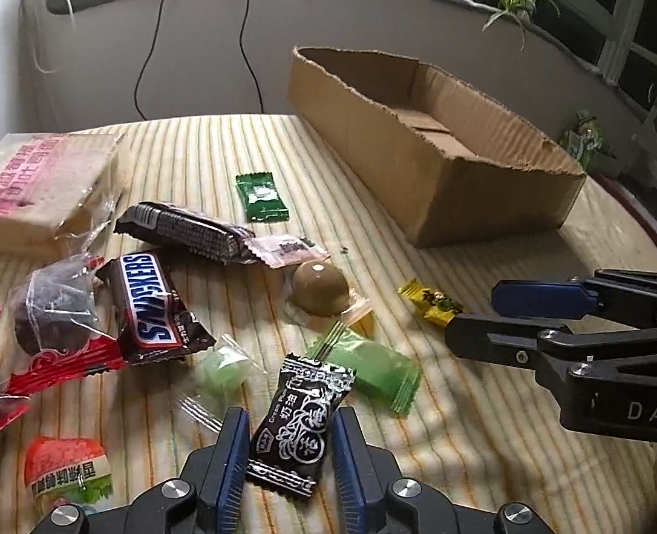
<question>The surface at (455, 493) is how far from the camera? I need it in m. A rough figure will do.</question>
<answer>0.12 m</answer>
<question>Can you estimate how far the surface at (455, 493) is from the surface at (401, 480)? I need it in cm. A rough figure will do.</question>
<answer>6 cm</answer>
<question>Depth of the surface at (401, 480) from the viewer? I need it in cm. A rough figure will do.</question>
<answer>8 cm</answer>
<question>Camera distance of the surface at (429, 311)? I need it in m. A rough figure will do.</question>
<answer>0.17 m</answer>
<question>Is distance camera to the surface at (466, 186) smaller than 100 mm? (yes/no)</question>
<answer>no</answer>
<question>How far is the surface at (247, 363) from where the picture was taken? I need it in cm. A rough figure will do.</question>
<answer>13 cm</answer>
